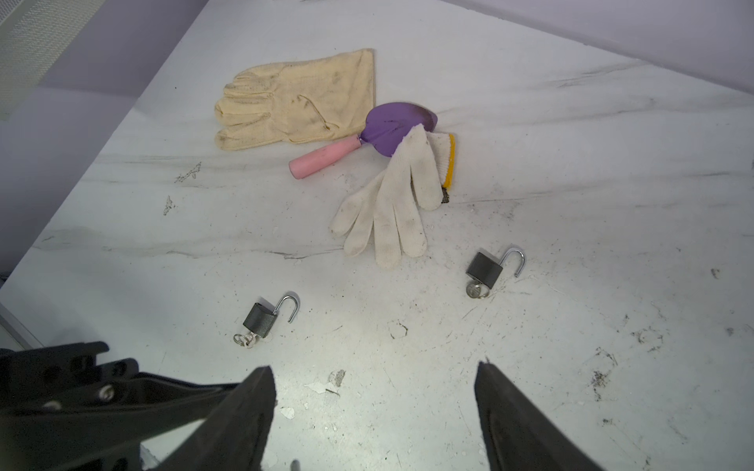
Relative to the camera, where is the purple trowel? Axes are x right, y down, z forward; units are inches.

[1.0, -4.9, 13.7]

